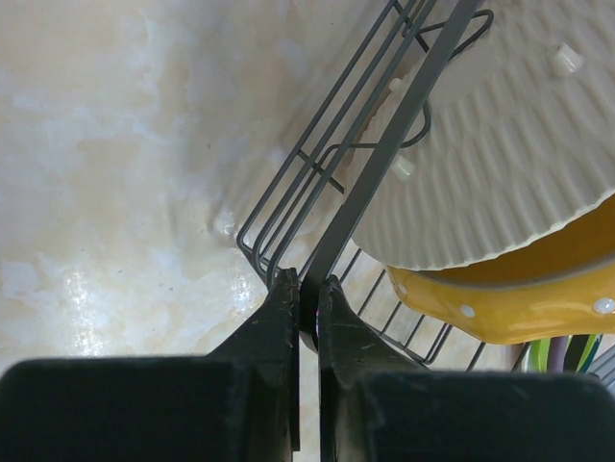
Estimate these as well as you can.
Straight-line distance, the point at (370, 281) to the point at (374, 102)? (Unit: cm)
approximately 12.8 centimetres
How far is the point at (374, 102) beyond the point at (33, 24) as seen from the camera? (Unit: cm)
approximately 10.2 centimetres
Report the point-to-point distance between the point at (336, 137) and the point at (33, 24). (Unit: cm)
approximately 16.6 centimetres
Distance of the point at (209, 136) from the lens? (Unit: cm)
approximately 22.2 centimetres
What is the depth value of the point at (336, 137)? (Unit: cm)
approximately 26.8 centimetres
How much distance separates the camera from the point at (9, 112)? (Unit: cm)
approximately 17.2 centimetres
